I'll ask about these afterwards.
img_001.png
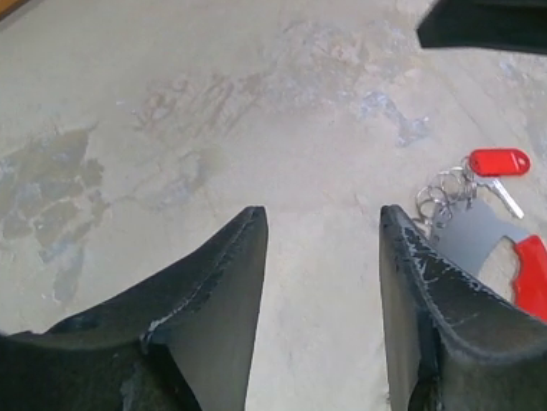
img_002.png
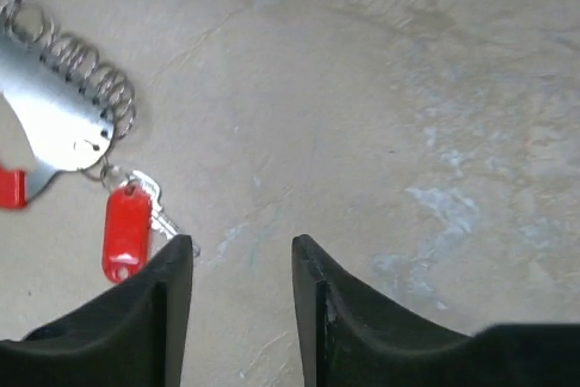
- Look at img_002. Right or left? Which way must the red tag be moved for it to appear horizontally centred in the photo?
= right
